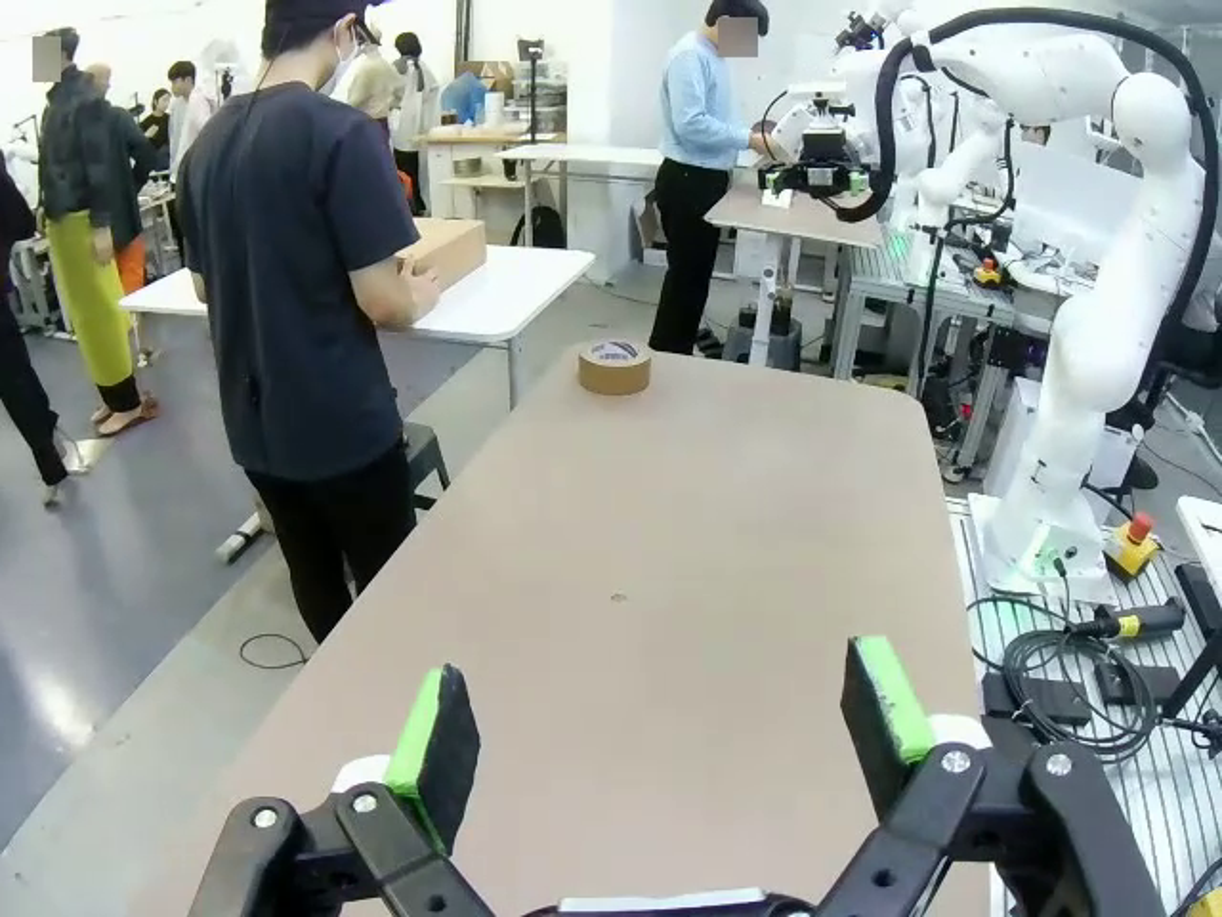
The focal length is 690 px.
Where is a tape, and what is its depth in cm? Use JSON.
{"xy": [615, 369], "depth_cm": 98.6}
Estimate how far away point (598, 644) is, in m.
0.608
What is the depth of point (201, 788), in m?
1.280
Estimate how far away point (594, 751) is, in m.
0.513
